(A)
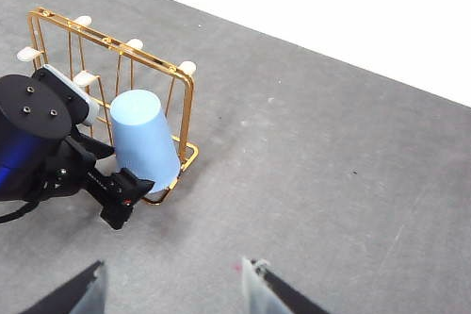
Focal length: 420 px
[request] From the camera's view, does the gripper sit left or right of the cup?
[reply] Right.
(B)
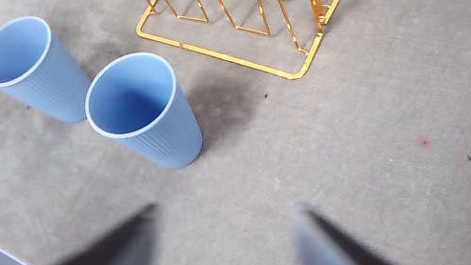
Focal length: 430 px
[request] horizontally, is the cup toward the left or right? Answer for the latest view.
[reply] Left.
